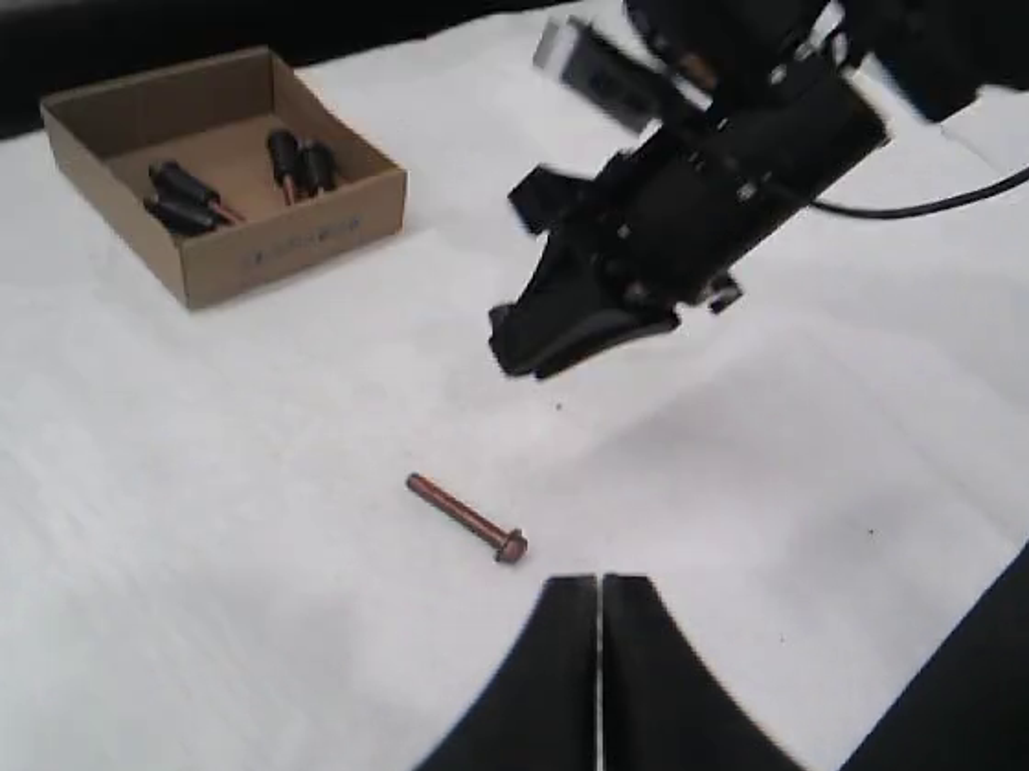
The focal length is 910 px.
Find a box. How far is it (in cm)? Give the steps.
Pixel: (276, 248)
Endpoints: (100, 213), (340, 120)
Apparent size = √((340 − 100)² + (213 − 120)²) = 257 px
Physical size ≈ 15.5 cm
Depth = focal length × physical size ÷ apparent size = 910 × 15.5 ÷ 257 = 54.9 cm
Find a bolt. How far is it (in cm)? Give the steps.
Pixel: (463, 516)
Endpoints: (420, 474), (522, 557)
Apparent size = √((522 − 420)² + (557 − 474)²) = 132 px
Physical size ≈ 7.2 cm
Depth = focal length × physical size ÷ apparent size = 910 × 7.2 ÷ 132 = 49.6 cm
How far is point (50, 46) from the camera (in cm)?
60.1
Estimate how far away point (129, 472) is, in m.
0.452
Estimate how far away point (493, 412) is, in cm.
52.7
